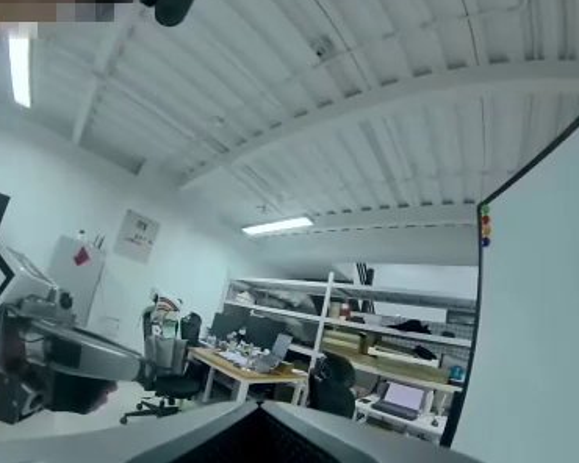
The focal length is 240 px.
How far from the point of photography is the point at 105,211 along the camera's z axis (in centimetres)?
240.1

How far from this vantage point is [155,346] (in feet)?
5.343

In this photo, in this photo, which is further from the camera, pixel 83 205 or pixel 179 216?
pixel 179 216

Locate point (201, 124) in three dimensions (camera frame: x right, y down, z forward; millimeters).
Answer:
(-835, -1089, 2231)

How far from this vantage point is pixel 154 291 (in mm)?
1881

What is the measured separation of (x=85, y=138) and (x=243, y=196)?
2226 mm

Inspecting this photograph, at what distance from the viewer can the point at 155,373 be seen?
1477 mm

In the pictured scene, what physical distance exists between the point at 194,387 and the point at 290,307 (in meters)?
2.953

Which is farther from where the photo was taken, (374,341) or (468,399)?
(374,341)

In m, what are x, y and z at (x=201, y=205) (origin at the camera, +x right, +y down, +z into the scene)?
(-1.309, -0.421, 3.447)

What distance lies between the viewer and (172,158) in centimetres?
281.1

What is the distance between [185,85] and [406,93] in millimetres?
1650

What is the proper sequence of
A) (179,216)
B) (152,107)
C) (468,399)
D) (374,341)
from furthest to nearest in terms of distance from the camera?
(179,216)
(374,341)
(152,107)
(468,399)

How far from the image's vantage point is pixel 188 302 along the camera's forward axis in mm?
3053

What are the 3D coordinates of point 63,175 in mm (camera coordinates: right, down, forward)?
(-2576, -813, 2100)

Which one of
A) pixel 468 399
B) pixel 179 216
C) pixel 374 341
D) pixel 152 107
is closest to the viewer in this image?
pixel 468 399

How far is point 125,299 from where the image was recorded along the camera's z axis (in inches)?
92.26

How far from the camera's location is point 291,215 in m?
3.647

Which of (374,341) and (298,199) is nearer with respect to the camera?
(374,341)

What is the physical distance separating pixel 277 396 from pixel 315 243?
94.13 inches

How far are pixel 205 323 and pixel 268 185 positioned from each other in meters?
2.193

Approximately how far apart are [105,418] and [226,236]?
9.778 ft

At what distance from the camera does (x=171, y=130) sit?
2.344m
